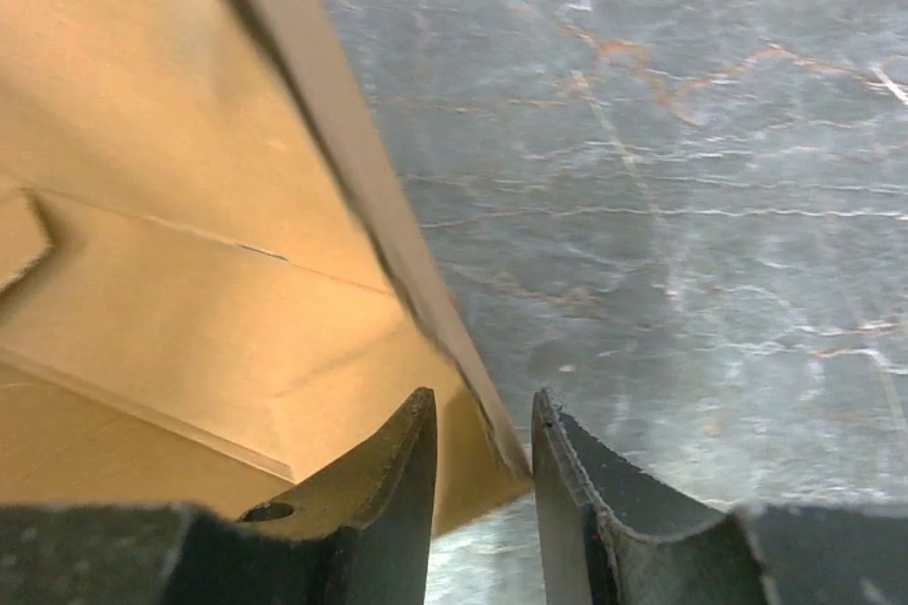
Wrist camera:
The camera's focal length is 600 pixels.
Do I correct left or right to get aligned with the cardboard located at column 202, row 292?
left

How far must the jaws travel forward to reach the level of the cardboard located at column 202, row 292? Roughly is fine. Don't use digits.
two inches

